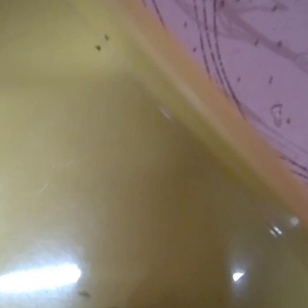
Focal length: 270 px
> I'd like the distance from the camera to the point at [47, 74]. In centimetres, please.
In camera coordinates, the point at [47, 74] has a depth of 8.7cm.
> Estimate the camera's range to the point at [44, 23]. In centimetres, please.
In camera coordinates, the point at [44, 23] has a depth of 8.6cm.
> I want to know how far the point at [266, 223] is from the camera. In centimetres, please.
The point at [266, 223] has a depth from the camera of 9.6cm.
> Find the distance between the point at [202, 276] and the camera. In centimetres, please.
In camera coordinates, the point at [202, 276] has a depth of 9.6cm.
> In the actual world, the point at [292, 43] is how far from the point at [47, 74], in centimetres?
Measured in 3D, the distance from the point at [292, 43] to the point at [47, 74] is 7.6cm.
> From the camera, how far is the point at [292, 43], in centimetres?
Looking through the camera, the point at [292, 43] is about 9.3cm away.
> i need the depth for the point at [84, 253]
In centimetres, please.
The point at [84, 253] appears at a camera distance of 9.4cm.
